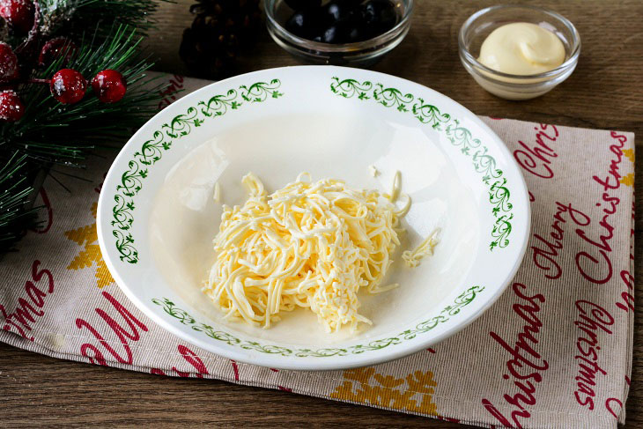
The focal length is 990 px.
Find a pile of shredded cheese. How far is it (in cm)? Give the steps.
Position in the image: (303, 250)
Edges: (204, 285), (407, 210)
Size in the image = √((407 - 204)² + (285 - 210)²) = 216 px
True size ≈ 11.6 cm
Distance = focal length · true size / size in the image = 990 · 11.6 / 216 = 53.2 cm
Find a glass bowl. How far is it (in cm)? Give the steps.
Position in the image: (510, 80)
Edges: (458, 46), (579, 55)
Size in the image = √((579 - 458)² + (55 - 46)²) = 121 px
True size ≈ 8.3 cm
Distance = focal length · true size / size in the image = 990 · 8.3 / 121 = 67.9 cm
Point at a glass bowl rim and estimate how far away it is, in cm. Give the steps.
Position in the image: (521, 77)
Edges: (458, 40), (580, 47)
Size in the image = √((580 - 458)² + (47 - 40)²) = 122 px
True size ≈ 8.0 cm
Distance = focal length · true size / size in the image = 990 · 8.0 / 122 = 64.9 cm
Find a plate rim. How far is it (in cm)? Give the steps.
Position in the image: (300, 361)
Edges: (99, 245), (526, 248)
Size in the image = √((526 - 99)² + (248 - 245)²) = 427 px
True size ≈ 20.2 cm
Distance = focal length · true size / size in the image = 990 · 20.2 / 427 = 46.8 cm
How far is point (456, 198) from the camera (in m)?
0.554
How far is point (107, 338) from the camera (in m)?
0.539
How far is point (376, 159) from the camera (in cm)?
59.5
